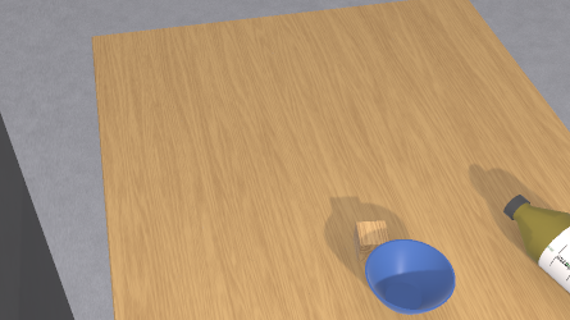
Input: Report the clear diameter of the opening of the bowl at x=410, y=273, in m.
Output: ~0.09 metres
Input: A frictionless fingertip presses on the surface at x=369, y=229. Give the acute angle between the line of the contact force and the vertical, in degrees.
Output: ~0°
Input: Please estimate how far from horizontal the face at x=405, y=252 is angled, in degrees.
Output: ~62°
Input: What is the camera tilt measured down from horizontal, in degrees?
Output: ~44°
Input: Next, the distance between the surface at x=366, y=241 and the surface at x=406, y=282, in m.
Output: ~0.07 metres
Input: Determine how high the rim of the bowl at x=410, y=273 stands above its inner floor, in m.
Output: ~0.04 metres
